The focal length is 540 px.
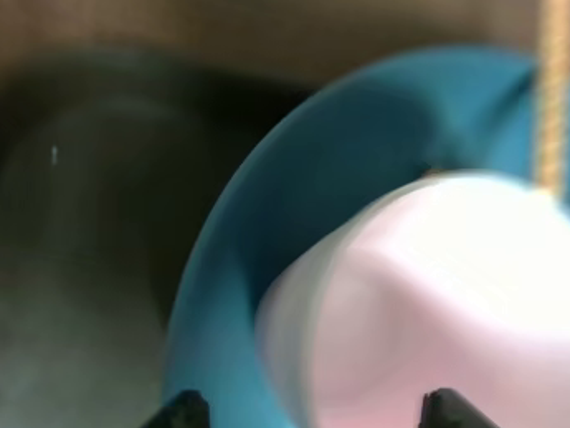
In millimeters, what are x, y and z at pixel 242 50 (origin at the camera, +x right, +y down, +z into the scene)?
(-15, -58, 195)

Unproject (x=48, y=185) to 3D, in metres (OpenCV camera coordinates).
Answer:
(-0.072, -0.008, 0.169)

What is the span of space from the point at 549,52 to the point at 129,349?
16.0 cm

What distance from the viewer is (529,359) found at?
4.73 inches

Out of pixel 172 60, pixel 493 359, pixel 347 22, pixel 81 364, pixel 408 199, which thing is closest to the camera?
pixel 408 199

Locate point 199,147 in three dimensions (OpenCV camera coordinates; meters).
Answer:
(-0.029, -0.022, 0.184)

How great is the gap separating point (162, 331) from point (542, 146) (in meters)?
0.133

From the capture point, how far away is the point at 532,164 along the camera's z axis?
0.660 feet

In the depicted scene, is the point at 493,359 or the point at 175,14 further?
the point at 175,14

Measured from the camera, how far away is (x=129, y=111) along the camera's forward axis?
0.180 m

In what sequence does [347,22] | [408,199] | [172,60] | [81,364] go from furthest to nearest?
[347,22] → [172,60] → [81,364] → [408,199]

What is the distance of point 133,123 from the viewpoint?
17.9cm

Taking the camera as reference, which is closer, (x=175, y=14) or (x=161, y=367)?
(x=161, y=367)

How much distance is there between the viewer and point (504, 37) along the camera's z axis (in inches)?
9.14

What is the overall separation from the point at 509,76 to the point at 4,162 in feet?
0.526

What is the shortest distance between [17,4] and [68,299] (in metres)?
0.095

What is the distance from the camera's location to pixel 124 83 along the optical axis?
0.180 metres

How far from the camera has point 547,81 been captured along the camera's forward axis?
162 millimetres

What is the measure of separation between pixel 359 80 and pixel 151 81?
2.84 inches

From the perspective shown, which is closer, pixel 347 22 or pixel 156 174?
pixel 156 174

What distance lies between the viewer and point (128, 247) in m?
0.173

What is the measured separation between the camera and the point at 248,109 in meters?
0.191

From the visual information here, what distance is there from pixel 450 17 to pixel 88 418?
0.204 m
